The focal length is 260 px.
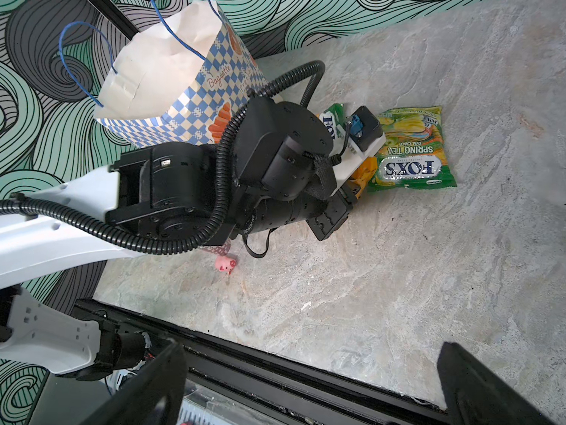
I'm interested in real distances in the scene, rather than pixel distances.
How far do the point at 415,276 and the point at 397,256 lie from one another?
38 millimetres

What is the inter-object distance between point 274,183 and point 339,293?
0.284m

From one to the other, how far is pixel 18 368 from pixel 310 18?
3.503 feet

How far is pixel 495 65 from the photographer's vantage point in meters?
0.429

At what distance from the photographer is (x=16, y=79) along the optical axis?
0.662 meters

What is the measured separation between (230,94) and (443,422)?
0.527 m

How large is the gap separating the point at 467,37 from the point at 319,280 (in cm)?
54.2

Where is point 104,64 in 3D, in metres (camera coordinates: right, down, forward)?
(-0.512, -0.403, 0.808)

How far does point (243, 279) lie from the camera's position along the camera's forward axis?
1.758ft

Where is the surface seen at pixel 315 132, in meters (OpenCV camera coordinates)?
(0.028, -0.062, 0.211)

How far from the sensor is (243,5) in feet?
2.235

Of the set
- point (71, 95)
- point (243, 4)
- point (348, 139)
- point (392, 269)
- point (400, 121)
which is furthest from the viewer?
point (71, 95)

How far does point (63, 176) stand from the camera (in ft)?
2.440

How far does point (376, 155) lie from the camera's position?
42.7 centimetres

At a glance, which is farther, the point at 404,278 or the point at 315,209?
the point at 404,278

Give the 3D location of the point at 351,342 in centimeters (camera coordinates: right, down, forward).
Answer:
(11.1, 19.1, 39.6)

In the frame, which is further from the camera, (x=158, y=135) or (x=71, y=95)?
(x=71, y=95)

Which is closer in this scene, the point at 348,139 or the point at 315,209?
the point at 348,139

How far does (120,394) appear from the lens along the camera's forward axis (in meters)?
0.073

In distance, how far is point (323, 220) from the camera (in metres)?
0.315

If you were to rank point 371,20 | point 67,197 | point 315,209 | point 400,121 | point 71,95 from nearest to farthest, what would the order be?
point 67,197 → point 315,209 → point 400,121 → point 371,20 → point 71,95

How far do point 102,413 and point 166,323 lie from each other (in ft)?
1.954

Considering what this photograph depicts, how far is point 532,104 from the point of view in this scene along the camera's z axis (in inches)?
14.90
